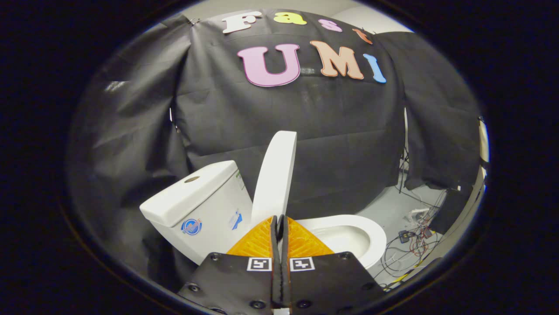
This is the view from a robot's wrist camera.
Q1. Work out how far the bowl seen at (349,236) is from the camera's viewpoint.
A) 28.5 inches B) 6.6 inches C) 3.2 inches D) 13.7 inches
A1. D)

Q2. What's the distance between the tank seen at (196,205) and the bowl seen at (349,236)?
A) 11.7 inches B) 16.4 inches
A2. B)

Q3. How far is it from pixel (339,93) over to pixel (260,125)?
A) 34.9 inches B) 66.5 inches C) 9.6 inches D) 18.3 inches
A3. D)

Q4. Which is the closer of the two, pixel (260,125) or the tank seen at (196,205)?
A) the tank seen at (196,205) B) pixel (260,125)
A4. A)

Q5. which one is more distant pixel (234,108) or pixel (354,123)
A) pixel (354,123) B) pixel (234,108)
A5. A)

